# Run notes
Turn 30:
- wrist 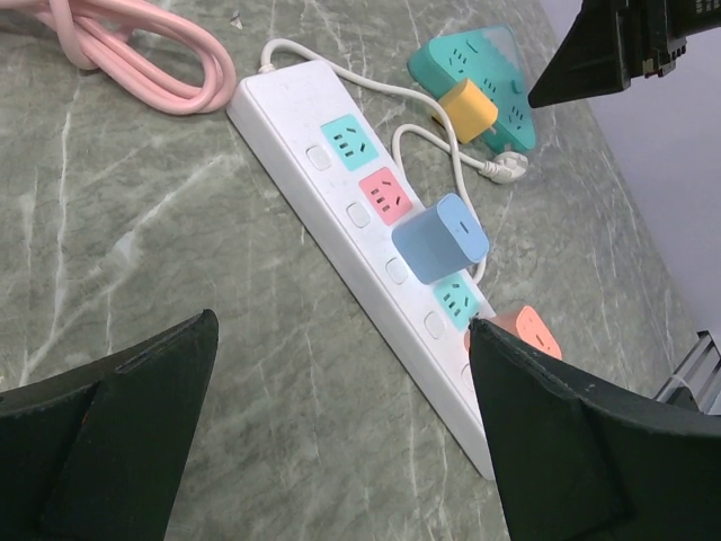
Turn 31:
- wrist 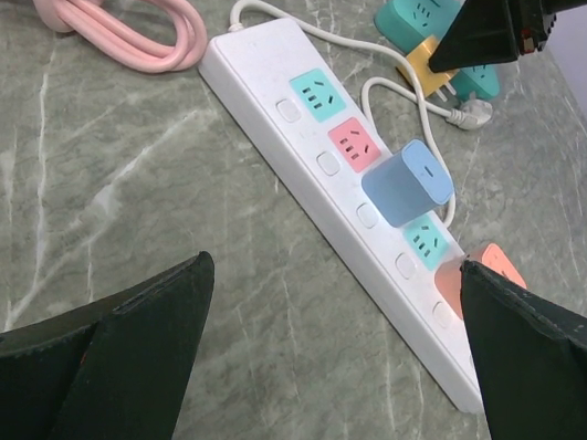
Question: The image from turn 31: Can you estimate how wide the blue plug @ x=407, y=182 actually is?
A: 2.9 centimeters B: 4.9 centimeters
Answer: B

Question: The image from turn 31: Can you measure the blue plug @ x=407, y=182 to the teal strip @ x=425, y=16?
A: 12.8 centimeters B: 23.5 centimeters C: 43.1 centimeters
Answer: B

